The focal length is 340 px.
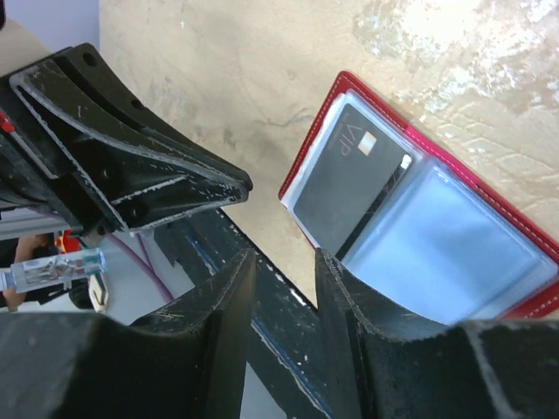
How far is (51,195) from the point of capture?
187mm

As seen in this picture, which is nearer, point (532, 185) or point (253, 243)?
point (532, 185)

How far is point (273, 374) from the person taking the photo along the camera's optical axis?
0.982ft

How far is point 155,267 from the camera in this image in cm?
48.4

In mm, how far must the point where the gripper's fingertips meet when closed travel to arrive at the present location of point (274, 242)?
131

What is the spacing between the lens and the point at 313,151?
22.0 cm

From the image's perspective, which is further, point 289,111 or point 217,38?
point 217,38

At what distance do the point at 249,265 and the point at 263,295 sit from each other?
180mm

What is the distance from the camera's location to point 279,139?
0.256 m

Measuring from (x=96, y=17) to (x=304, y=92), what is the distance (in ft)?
1.752

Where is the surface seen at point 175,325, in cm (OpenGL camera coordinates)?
(-2.2, -2.2, -6.7)

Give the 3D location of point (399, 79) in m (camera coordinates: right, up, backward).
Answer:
(0.059, 0.070, -0.177)

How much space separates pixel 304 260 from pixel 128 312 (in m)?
0.511

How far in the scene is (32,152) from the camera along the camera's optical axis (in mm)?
172

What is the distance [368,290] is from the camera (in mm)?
96

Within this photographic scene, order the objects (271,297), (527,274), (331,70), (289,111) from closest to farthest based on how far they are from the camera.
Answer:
(527,274), (331,70), (289,111), (271,297)

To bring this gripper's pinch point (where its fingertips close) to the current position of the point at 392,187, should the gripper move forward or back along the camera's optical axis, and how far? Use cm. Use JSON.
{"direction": "forward", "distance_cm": 2.9}

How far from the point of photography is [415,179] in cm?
16.8

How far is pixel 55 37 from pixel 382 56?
597mm

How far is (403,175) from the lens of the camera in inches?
6.79

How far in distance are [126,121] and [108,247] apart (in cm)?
55.7

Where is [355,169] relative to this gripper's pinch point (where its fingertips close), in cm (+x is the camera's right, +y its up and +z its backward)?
(4.1, 4.3, -4.5)

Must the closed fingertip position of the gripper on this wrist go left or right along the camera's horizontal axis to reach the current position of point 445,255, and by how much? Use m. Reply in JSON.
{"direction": "right", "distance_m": 0.077}

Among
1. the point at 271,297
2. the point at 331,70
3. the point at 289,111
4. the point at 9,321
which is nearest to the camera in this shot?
the point at 9,321

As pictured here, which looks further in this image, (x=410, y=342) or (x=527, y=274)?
(x=527, y=274)

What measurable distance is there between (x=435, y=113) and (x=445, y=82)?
0.014 meters

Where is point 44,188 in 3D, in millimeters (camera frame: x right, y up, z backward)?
(-130, 14, -183)
